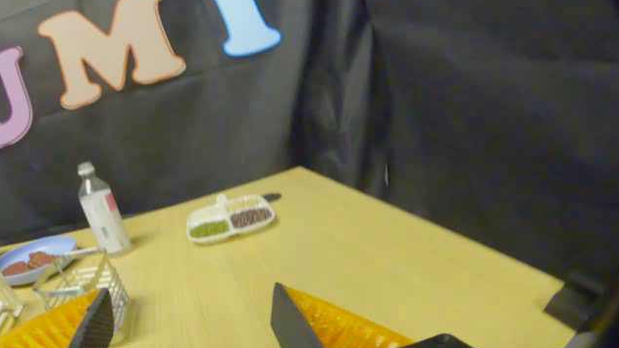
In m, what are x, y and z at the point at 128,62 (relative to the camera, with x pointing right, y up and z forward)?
(-0.456, 0.350, 0.705)

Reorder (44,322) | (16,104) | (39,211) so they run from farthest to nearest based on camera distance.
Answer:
(39,211) → (16,104) → (44,322)

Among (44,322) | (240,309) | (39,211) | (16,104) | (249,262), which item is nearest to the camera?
(44,322)

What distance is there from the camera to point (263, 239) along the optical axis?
1.569ft

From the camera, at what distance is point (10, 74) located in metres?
0.560

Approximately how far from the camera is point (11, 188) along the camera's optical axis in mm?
625

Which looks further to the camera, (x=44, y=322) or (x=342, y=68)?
(x=342, y=68)

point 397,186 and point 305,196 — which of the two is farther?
point 397,186

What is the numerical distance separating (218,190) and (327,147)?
0.323 m

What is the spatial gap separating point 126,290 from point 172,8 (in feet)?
2.664

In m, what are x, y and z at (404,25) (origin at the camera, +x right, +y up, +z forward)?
(0.287, 0.427, 0.744)

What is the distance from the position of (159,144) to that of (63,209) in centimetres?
36.7

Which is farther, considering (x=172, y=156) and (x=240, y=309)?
(x=172, y=156)

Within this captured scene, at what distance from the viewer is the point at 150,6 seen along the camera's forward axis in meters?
0.692

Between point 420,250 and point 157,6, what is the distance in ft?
2.918

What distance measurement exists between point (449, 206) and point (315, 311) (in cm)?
78.0

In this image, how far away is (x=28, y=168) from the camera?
2.104 feet

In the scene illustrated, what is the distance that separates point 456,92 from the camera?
0.697 metres

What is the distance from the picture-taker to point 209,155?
822 millimetres

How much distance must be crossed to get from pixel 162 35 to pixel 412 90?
2.258ft

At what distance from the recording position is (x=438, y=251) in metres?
0.375

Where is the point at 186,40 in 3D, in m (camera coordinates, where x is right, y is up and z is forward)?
(-0.305, 0.419, 0.754)

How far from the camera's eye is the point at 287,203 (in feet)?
1.992
